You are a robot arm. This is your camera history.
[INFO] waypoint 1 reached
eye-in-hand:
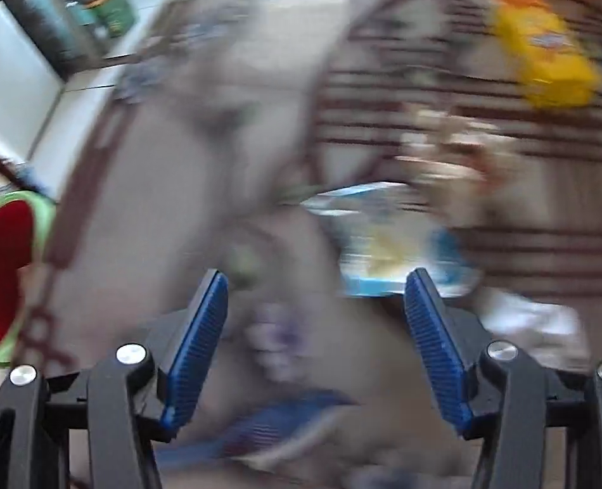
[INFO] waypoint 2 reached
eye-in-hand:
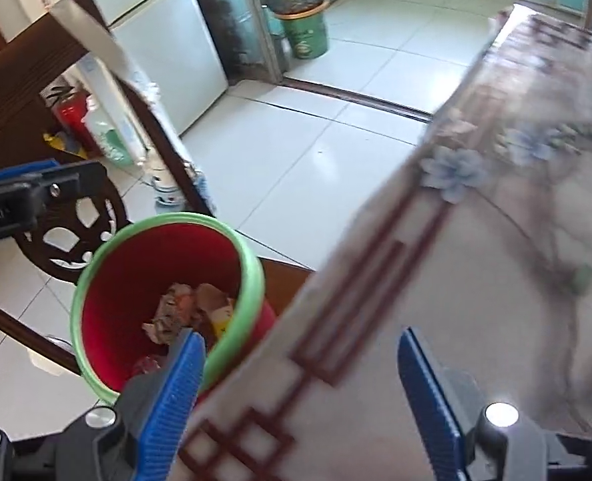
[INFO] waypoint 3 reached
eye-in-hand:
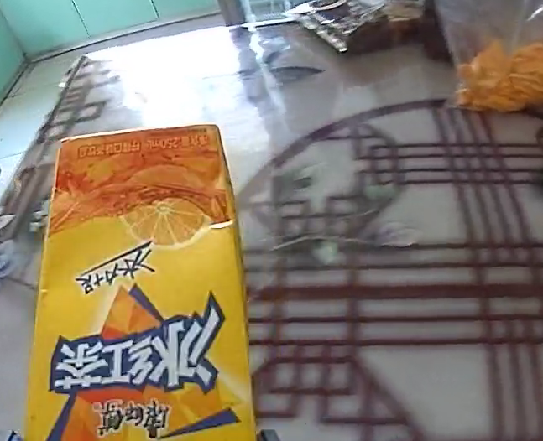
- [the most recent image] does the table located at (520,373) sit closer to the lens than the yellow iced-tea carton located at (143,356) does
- No.
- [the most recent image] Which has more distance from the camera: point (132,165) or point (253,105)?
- Farther: point (253,105)
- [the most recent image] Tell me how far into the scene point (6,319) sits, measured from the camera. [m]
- It's roughly 0.367 m from the lens.
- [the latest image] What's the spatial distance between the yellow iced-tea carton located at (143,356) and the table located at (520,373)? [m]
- Just about 0.249 m.
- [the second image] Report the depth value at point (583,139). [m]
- It's about 0.333 m away.
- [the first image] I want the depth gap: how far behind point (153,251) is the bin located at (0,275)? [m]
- 0.224 m farther.
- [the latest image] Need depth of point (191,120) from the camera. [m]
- About 0.508 m.
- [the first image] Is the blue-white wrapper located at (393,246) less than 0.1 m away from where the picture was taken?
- No.
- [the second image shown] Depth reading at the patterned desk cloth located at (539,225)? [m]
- It's 0.295 m away.
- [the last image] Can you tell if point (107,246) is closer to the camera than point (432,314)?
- Yes.
